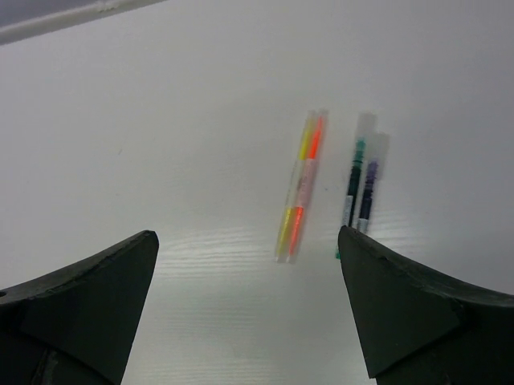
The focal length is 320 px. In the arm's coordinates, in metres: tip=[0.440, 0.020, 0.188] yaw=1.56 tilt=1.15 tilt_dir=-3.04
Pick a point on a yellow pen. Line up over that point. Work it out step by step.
Yellow pen: at (284, 233)
Where the gripper would land: (295, 257)
Gap right in the image ≈ -0.009 m
Gap up in the image ≈ 0.024 m
Image right, in the arm's axes = (cos(yaw), sin(yaw)) = (cos(1.56), sin(1.56)) = (0.011, 1.000)
Image up, in the arm's axes = (-sin(yaw), cos(yaw)) = (-1.000, 0.011)
Move = gap right × image right + gap up × image up = -0.009 × (0.011, 1.000) + 0.024 × (-1.000, 0.011) = (-0.024, -0.009) m
Goal = tip + move = (0.440, 0.020) + (-0.024, -0.009) = (0.416, 0.011) m
Distance to move = √((-0.024)² + (-0.009)²) = 0.026 m
Lined up before moving (within 0.02 m)? 0.026 ≥ 0.02, so no
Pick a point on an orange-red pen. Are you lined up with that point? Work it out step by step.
Orange-red pen: at (311, 162)
Where the gripper would land: (295, 257)
Gap right in the image ≈ 0.020 m
Gap up in the image ≈ 0.090 m
Image right, in the arm's axes = (cos(yaw), sin(yaw)) = (cos(1.56), sin(1.56)) = (0.011, 1.000)
Image up, in the arm's axes = (-sin(yaw), cos(yaw)) = (-1.000, 0.011)
Move = gap right × image right + gap up × image up = 0.020 × (0.011, 1.000) + 0.090 × (-1.000, 0.011) = (-0.090, 0.021) m
Goal = tip + move = (0.440, 0.020) + (-0.090, 0.021) = (0.350, 0.041) m
Distance to move = √((-0.090)² + 0.021²) = 0.092 m
Lined up (within 0.02 m)? 0.092 ≥ 0.02, so no
